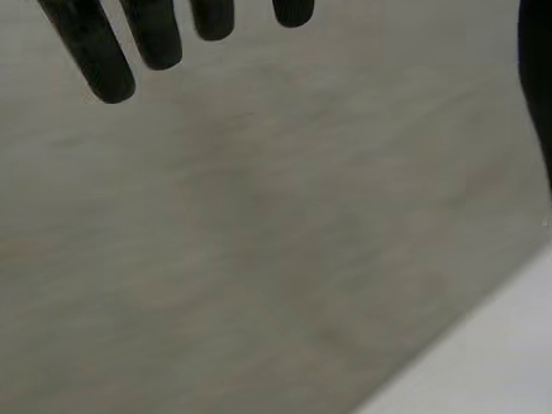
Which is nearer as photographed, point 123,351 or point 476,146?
point 123,351

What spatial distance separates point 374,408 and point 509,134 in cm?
48.8

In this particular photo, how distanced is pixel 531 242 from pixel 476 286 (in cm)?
13.4

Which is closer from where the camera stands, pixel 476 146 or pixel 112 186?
pixel 112 186

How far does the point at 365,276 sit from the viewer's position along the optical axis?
2.266 ft

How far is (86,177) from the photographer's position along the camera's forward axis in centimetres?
60.2

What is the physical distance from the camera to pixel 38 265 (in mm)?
574

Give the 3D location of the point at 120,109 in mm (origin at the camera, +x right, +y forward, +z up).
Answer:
(-190, 624, 120)

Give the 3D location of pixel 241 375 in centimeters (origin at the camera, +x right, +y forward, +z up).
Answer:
(-4.3, 62.3, -21.1)

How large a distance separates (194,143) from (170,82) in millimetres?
84

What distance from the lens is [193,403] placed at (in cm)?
60.2

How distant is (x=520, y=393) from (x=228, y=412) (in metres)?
0.338

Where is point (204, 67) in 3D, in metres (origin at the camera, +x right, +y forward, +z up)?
(-0.094, 0.663, 0.184)

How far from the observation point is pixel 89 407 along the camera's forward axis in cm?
57.0

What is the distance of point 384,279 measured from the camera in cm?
69.9

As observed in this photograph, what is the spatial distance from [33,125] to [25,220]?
0.365 ft

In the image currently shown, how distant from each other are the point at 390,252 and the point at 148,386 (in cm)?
36.5

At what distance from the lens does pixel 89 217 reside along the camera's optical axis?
59.7 centimetres

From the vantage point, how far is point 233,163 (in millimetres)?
656

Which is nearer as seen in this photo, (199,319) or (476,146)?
(199,319)

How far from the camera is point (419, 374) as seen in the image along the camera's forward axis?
670mm
